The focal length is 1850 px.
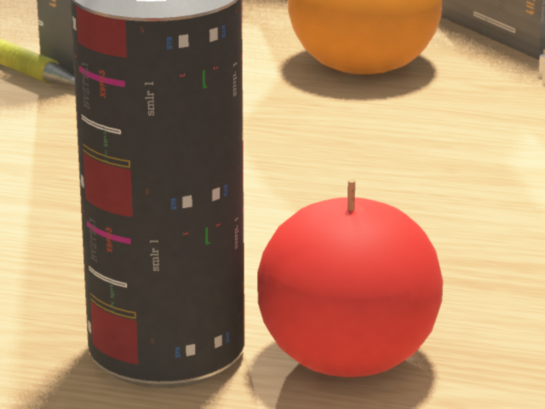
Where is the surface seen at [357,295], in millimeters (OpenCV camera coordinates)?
(27, 29, 581)

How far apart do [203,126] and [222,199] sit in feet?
0.092

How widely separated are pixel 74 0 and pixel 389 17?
0.284 metres

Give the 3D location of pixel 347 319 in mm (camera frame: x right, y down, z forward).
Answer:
(23, 36, 583)

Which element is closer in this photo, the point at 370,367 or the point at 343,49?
the point at 370,367

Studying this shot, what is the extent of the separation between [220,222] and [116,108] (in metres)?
0.052

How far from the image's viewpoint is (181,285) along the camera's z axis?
588 millimetres

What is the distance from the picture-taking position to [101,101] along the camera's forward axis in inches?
22.28

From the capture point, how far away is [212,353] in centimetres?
60.4

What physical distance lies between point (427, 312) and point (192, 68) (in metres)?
0.112

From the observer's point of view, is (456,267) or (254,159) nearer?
(456,267)

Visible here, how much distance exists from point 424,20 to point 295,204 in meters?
0.142

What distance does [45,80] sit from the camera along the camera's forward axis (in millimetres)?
849

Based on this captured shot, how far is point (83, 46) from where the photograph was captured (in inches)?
22.23

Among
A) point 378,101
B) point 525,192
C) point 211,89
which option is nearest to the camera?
point 211,89

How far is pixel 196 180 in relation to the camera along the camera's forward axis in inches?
22.61

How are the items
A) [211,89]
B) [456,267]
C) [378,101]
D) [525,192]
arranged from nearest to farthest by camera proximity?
[211,89] → [456,267] → [525,192] → [378,101]

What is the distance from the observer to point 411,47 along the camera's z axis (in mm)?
838

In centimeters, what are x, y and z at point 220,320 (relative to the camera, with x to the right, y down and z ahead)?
(-1.7, 3.8, 60.1)

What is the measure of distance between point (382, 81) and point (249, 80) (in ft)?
0.203

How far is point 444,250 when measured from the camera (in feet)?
2.292

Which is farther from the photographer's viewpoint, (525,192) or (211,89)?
(525,192)

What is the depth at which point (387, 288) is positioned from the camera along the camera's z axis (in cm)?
58.3
